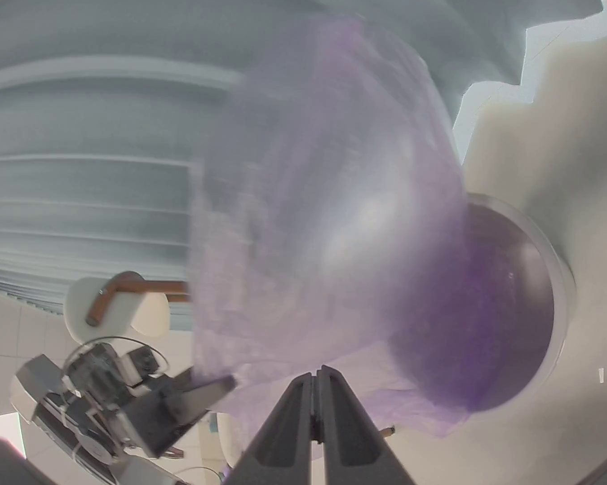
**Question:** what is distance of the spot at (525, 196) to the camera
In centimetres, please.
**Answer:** 27 cm.

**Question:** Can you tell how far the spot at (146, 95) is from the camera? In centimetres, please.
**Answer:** 32 cm.

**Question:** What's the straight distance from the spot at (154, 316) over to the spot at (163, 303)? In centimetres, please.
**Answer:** 6 cm.

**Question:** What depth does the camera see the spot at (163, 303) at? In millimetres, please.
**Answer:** 656 mm.

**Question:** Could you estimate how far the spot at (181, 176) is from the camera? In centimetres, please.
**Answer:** 49 cm.

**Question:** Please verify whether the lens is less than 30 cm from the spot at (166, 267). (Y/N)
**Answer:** N.

